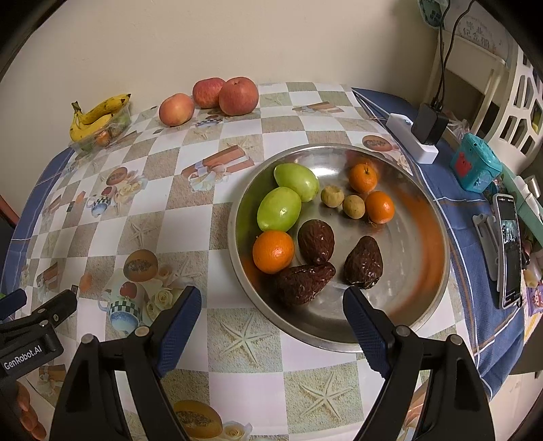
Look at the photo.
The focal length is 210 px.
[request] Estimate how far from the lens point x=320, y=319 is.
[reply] about 172 mm
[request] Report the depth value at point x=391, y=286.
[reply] about 184 mm
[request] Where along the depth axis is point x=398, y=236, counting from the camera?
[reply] about 210 mm
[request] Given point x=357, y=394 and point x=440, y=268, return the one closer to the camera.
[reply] point x=357, y=394
